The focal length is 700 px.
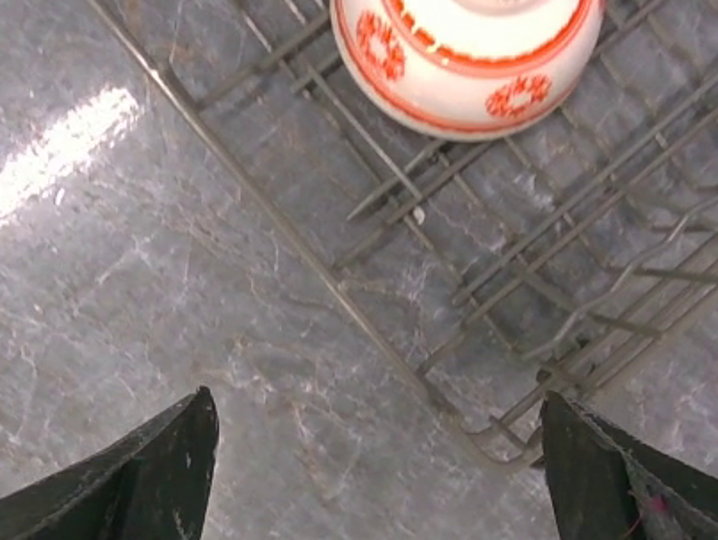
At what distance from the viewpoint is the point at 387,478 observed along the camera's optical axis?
319mm

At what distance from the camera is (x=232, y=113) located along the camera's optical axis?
11.90 inches

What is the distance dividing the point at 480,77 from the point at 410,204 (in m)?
0.06

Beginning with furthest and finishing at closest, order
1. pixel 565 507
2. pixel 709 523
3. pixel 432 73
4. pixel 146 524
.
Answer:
pixel 432 73 > pixel 565 507 > pixel 146 524 > pixel 709 523

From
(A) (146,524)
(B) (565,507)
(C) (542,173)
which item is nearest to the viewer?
(A) (146,524)

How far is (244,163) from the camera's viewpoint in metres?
0.30

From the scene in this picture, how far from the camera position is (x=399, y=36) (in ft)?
0.86

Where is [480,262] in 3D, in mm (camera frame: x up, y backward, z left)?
(3, -319, -56)

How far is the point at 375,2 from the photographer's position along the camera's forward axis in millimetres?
262

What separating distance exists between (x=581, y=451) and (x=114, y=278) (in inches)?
9.19

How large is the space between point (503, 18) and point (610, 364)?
0.421ft

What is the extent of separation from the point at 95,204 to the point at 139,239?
0.02 m

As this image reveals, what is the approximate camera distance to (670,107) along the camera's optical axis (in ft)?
1.07

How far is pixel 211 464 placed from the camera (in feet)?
0.49

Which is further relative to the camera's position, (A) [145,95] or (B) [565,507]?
(A) [145,95]

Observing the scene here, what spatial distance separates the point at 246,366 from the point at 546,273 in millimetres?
143

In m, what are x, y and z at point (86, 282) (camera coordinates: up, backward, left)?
(-0.006, -0.299, 0.115)

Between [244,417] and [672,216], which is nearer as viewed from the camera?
[244,417]

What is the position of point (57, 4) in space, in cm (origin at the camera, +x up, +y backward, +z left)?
(10.7, -29.2, 12.2)

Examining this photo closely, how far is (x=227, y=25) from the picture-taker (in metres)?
0.30

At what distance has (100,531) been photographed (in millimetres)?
88

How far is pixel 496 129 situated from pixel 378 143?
2.05 inches

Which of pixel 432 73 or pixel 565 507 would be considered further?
pixel 432 73
